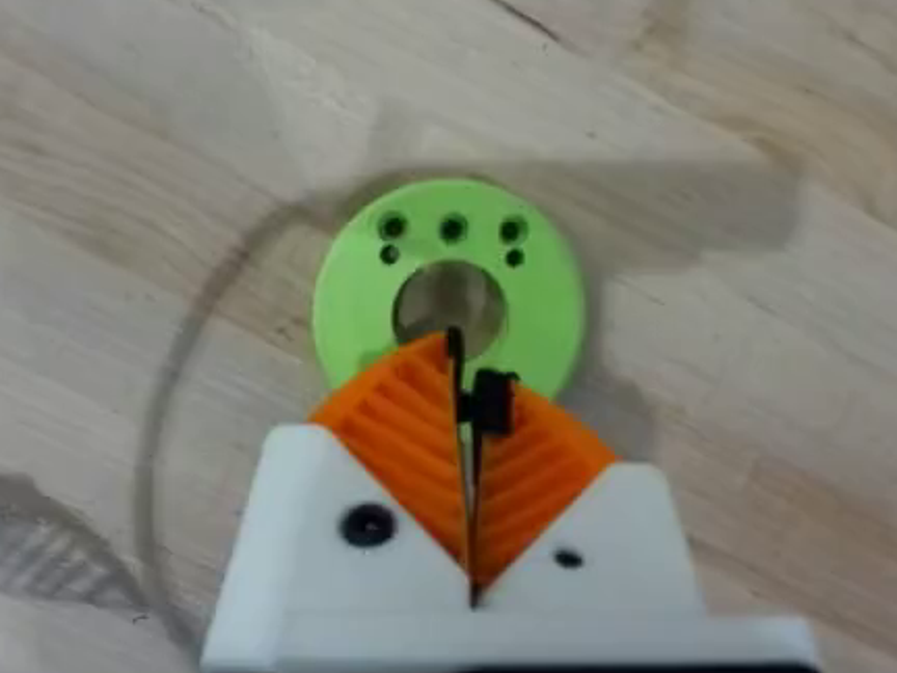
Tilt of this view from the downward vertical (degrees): 8
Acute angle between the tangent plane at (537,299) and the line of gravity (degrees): 90
